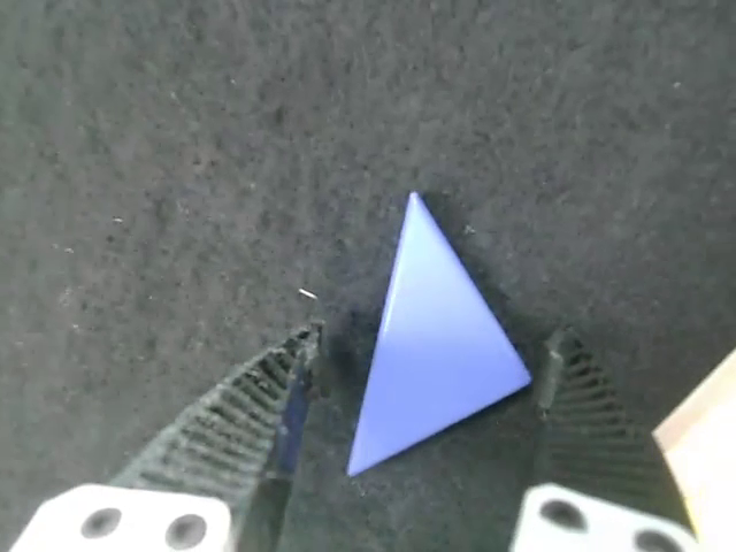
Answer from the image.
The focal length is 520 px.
Are the camera and the periwinkle triangle at pixel (431, 358) separated by more than 10 inches?
Answer: No
I'd like to know the distance between point (656, 285) and the periwinkle triangle at pixel (431, 358).
Answer: Around 2.1 inches
Not the pixel distance, the real one: how far is point (183, 432) from point (343, 133)?
Answer: Around 3.1 inches
